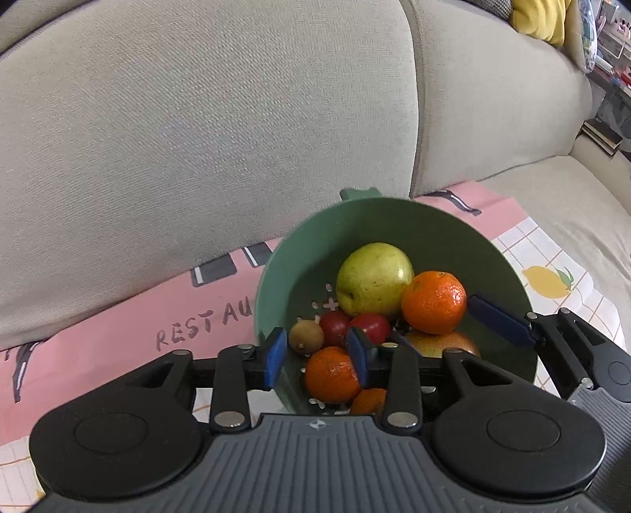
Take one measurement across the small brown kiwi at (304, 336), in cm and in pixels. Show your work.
Physical span ≈ 2.5 cm
Endpoints: (296, 322), (315, 352)
Span in pixels = √((315 - 296)² + (352 - 322)²) = 36 px
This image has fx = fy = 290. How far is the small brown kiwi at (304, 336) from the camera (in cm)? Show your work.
Depth = focal length · physical span / span in pixels = 290 · 2.5 / 36 = 20.1 cm
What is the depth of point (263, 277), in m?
0.174
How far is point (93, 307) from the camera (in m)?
0.242
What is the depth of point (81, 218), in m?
0.196
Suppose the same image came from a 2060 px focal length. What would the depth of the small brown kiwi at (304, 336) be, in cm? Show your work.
Depth = focal length · physical span / span in pixels = 2060 · 2.5 / 36 = 143.1 cm
